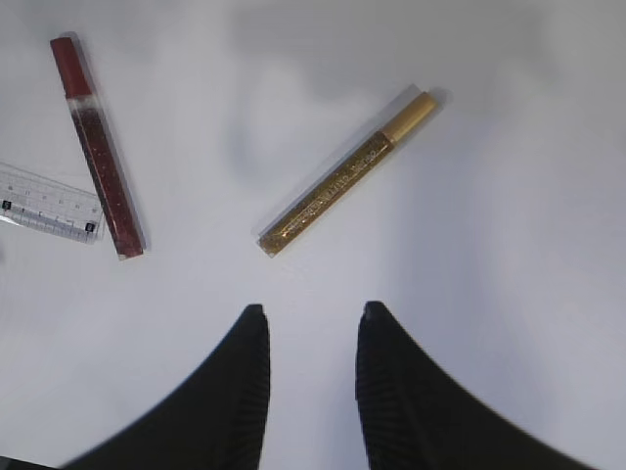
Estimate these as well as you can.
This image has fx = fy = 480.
To help a person at the camera spot the red glitter glue pen located at [83, 105], should I tell them it's right or left of the gold glitter glue pen located at [385, 139]?
left
If the two objects switched spots, which would shift left in the camera's view, the gold glitter glue pen located at [385, 139] or the red glitter glue pen located at [83, 105]?
the gold glitter glue pen
